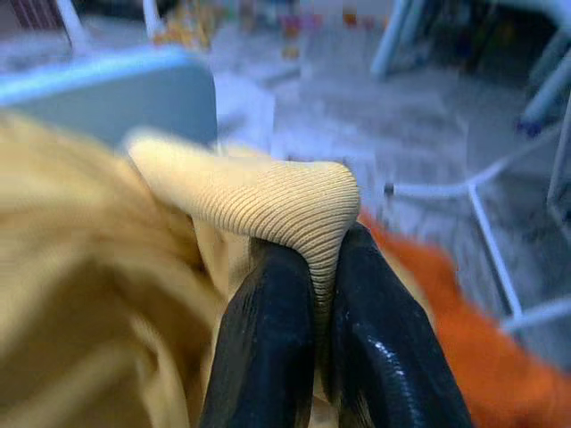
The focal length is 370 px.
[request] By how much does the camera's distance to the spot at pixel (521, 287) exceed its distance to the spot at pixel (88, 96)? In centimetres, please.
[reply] 63.2 cm
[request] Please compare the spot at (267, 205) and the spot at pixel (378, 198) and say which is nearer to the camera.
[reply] the spot at (267, 205)
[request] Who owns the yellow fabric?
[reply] Can't tell from the photo.
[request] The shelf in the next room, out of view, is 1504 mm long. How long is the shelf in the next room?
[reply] The shelf in the next room is 1504 mm long.
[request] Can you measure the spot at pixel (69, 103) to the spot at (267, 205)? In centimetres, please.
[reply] 29.9 cm
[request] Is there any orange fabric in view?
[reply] Yes, there is some orange fabric in view.
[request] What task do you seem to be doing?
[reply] I seem to be picking up a piece of yellow fabric, perhaps to sort or fold laundry.
